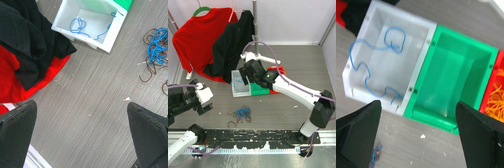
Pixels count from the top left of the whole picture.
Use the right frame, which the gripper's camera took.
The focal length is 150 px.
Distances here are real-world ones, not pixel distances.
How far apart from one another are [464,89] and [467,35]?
0.408 feet

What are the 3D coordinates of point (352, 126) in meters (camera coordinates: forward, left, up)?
(0.087, 0.039, -0.025)

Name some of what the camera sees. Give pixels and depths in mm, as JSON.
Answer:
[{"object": "green bin", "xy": [452, 77], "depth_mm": 344}, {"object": "white bin", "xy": [420, 56], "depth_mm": 263}]

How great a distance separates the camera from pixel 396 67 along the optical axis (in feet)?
1.10

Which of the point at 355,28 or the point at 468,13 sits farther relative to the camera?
the point at 468,13

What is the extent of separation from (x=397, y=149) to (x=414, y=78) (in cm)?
17.4

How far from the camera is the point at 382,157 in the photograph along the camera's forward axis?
1.074ft

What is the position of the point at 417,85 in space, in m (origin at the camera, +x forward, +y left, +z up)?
(0.259, 0.004, -0.003)

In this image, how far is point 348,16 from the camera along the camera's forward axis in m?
0.31

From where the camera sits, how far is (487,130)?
79 mm

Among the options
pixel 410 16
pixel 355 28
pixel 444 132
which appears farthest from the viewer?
pixel 444 132

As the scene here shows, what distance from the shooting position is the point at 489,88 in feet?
0.88

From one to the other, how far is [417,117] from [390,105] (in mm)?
58

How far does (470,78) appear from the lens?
1.060 ft

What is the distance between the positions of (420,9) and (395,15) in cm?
10.0

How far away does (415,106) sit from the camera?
0.32 meters

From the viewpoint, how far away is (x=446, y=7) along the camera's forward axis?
0.35 m
